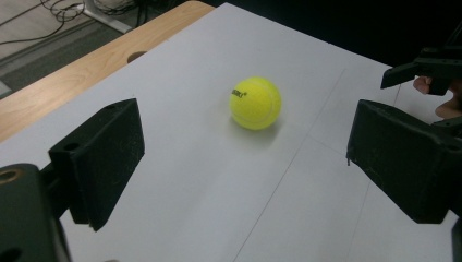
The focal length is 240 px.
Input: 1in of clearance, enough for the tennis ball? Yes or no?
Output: No
